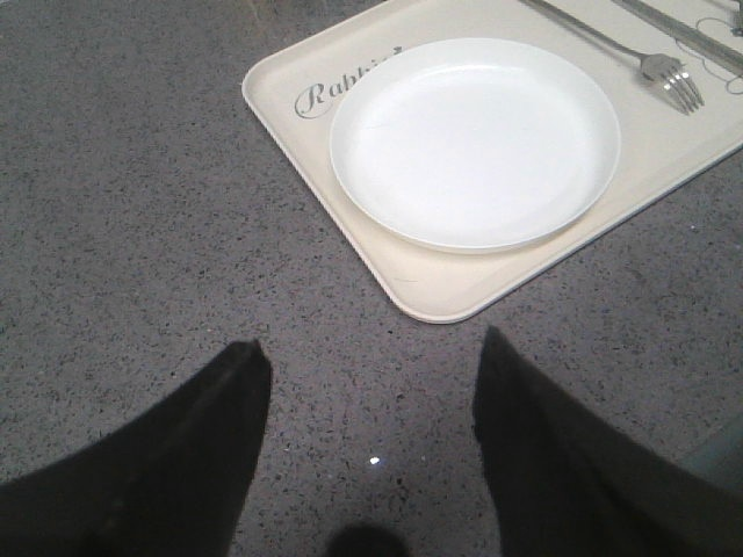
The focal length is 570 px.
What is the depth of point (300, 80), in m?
0.44
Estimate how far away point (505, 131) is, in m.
0.39
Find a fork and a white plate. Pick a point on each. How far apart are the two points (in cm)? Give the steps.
Fork: pixel (662, 69), depth ≈ 40.2 cm
White plate: pixel (473, 145), depth ≈ 38.4 cm
Difference in the image plane ≈ 14.6 cm
Depth difference = 40.2 − 38.4 = 1.8 cm
Straight-line distance = √(difference in the image plane² + depth difference²) = √(14.6² + 1.8²) = 14.7 cm
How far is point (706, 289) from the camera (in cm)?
31.2
